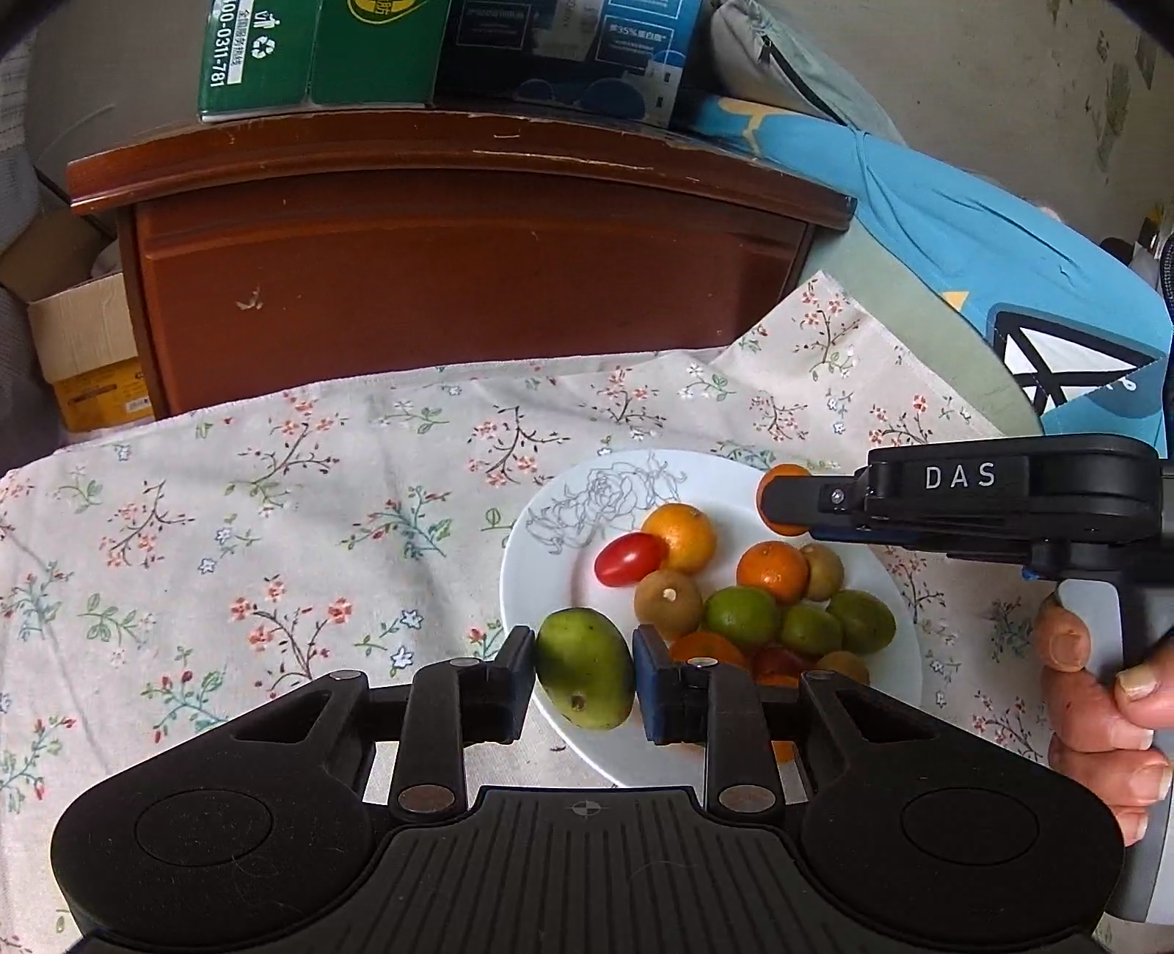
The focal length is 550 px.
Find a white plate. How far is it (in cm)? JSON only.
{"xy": [601, 498], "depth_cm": 26.2}
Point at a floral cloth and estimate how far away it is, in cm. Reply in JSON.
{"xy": [189, 568], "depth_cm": 19.3}
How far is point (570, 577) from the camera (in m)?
0.228
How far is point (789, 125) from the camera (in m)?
0.358
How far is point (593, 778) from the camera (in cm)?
17.5
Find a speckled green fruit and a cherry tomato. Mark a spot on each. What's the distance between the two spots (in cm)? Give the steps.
Speckled green fruit: pixel (585, 671), depth ≈ 13.3 cm
Cherry tomato: pixel (629, 558), depth ≈ 22.2 cm
Offset in the image plane ≈ 2.7 cm
Depth offset = 22.2 - 13.3 = 8.9 cm
Total distance = sqrt(offset in the image plane^2 + depth offset^2) = sqrt(2.7^2 + 8.9^2) = 9.3 cm
